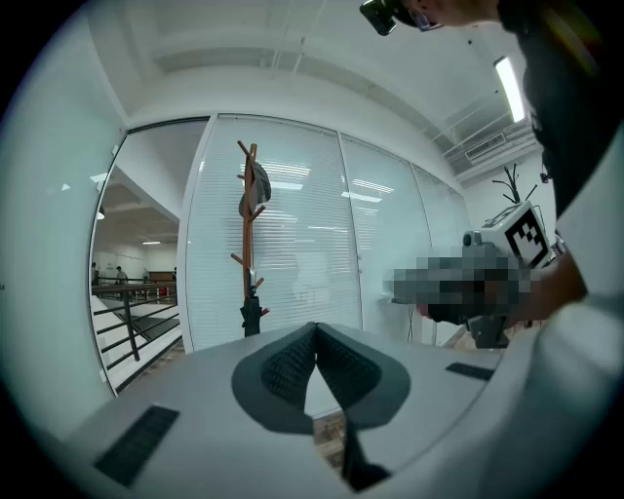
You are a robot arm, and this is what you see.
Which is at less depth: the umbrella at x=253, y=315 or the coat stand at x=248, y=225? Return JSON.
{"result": "umbrella"}

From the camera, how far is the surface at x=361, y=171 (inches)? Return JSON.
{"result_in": 46.5}

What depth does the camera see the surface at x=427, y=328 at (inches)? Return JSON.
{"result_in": 46.7}

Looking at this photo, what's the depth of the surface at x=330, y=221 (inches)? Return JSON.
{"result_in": 38.2}

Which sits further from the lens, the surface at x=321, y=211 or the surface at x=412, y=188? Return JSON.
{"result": "surface at x=412, y=188"}

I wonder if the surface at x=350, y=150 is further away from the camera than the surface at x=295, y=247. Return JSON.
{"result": true}

